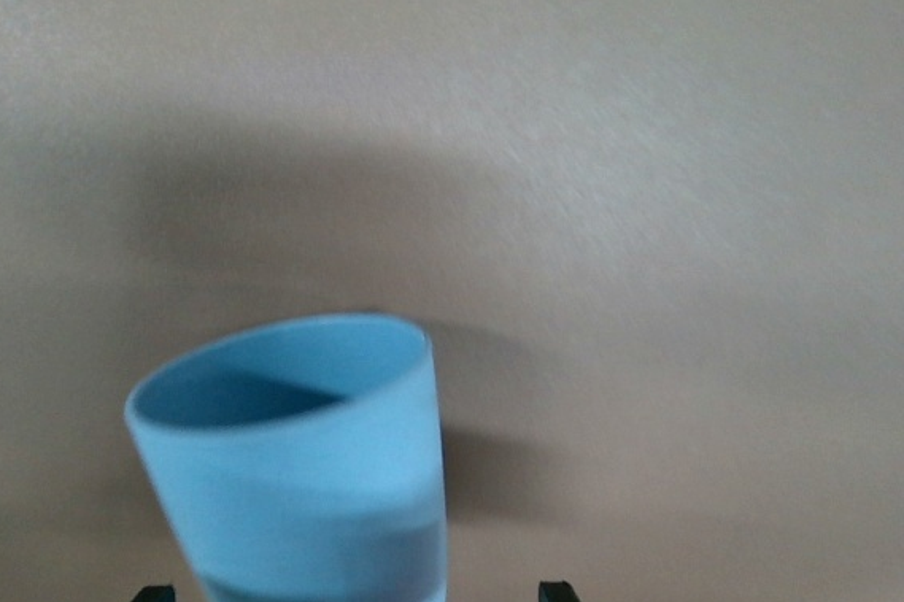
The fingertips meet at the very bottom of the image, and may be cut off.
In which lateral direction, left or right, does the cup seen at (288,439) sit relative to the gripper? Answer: left
